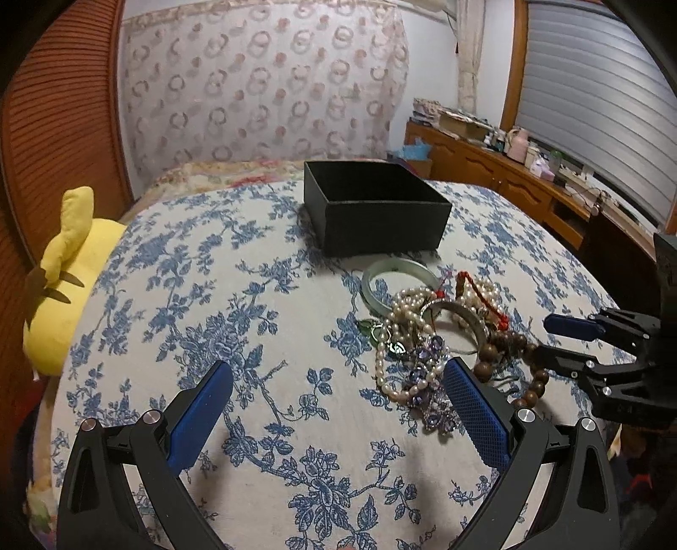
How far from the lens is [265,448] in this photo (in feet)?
0.388

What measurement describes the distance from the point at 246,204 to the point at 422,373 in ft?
0.950

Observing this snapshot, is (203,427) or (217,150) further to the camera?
(217,150)

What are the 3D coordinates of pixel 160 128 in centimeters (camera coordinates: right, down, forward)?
(-137.4, -123.3, 136.9)

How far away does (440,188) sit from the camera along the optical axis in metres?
0.424

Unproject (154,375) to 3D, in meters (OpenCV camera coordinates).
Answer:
(-0.125, 0.060, 0.138)

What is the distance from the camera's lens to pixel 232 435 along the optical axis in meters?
0.120

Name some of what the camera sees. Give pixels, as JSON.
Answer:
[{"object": "pale green jade bangle", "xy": [398, 280]}, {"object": "yellow plush toy", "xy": [63, 287]}]

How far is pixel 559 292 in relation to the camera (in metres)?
0.241

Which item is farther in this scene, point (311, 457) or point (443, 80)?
point (443, 80)

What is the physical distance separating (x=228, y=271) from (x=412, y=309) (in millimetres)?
159

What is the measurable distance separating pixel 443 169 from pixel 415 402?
1.962m

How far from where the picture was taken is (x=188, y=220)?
11.15 inches

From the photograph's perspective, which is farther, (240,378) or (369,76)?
(369,76)

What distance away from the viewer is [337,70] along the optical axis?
1.503 metres

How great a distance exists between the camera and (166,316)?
0.573ft

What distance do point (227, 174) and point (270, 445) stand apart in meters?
1.351

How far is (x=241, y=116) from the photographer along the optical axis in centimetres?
157.2
